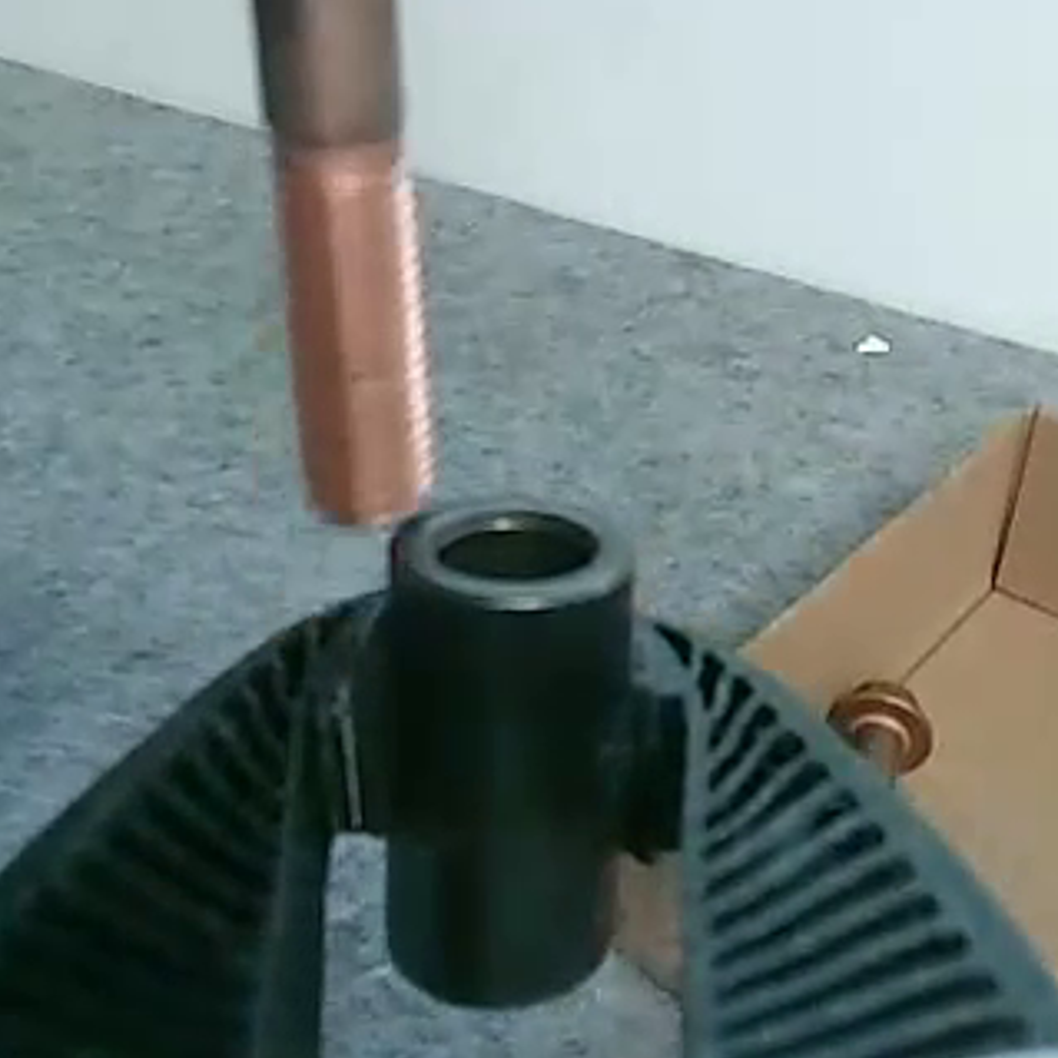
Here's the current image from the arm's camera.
Looking at the picture, what's the actual width of the black sleeve at (499,800)? Round it.
=> 2 cm.
i need the depth for the black sleeve at (499,800)
A. 11 cm
B. 6 cm
C. 21 cm
D. 3 cm
=> A
Figure out the length of the black sleeve at (499,800).
A. 1 cm
B. 7 cm
C. 2 cm
D. 4 cm
=> D
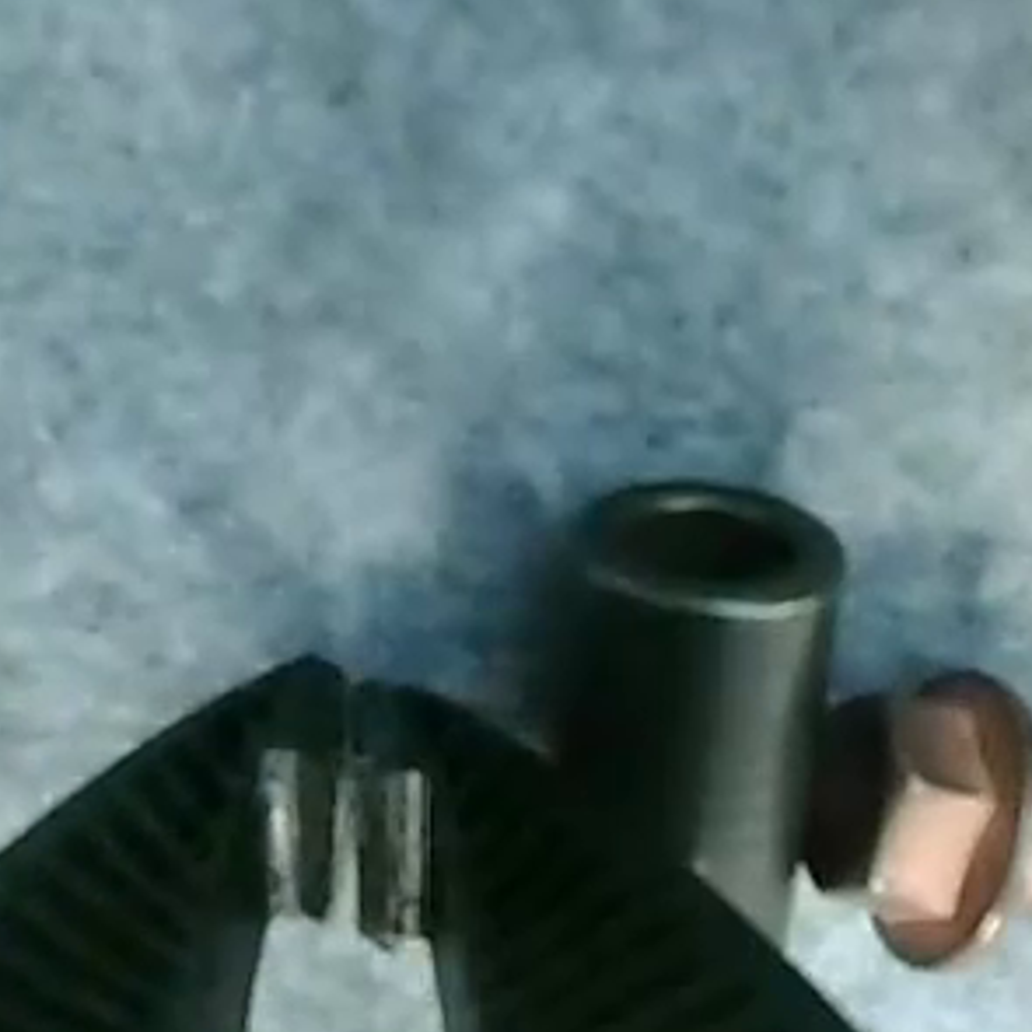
Looking at the picture, what's the actual width of the dark sleeve at (704,659)? Round it.
=> 2 cm.
i need the depth for the dark sleeve at (704,659)
A. 10 cm
B. 20 cm
=> A
